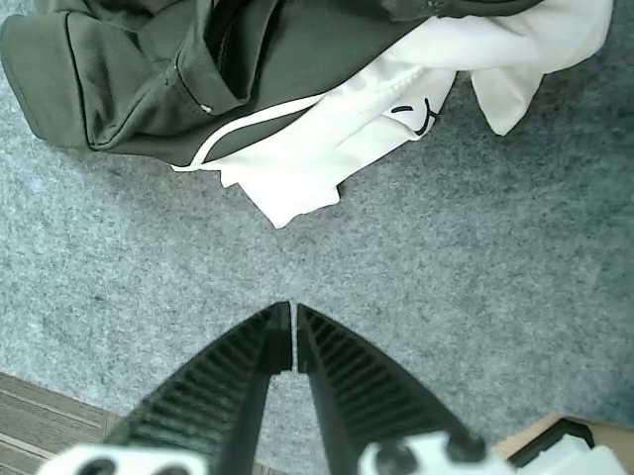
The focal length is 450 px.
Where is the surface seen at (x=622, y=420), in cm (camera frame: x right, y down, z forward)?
(15.8, 9.3, 22.9)

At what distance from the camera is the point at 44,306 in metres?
0.29

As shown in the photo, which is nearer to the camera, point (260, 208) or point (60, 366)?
point (260, 208)

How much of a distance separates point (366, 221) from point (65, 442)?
1.31 metres

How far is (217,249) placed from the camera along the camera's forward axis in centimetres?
26.1

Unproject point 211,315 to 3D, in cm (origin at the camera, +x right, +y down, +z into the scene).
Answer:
(-6.3, 4.6, 27.0)

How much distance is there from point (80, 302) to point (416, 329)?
211 mm

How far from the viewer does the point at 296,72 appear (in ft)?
0.62

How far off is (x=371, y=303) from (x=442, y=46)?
0.438ft

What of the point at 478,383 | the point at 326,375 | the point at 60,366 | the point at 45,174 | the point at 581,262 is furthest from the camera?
the point at 60,366

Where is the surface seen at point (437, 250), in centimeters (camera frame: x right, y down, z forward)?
(6.4, 0.6, 23.4)

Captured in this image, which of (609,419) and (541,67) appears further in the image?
(609,419)

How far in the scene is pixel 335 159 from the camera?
0.22 meters

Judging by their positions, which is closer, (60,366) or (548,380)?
(548,380)

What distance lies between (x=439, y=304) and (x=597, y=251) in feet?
0.26

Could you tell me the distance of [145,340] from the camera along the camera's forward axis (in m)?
0.28

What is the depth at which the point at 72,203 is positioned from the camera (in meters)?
0.28

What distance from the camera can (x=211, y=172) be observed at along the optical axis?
9.97 inches

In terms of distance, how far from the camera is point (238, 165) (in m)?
0.21

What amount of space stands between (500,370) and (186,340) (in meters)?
0.18

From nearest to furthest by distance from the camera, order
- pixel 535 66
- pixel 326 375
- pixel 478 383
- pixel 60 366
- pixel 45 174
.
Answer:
pixel 326 375 → pixel 535 66 → pixel 478 383 → pixel 45 174 → pixel 60 366

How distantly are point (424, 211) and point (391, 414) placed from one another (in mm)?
156

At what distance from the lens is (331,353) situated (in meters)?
0.11
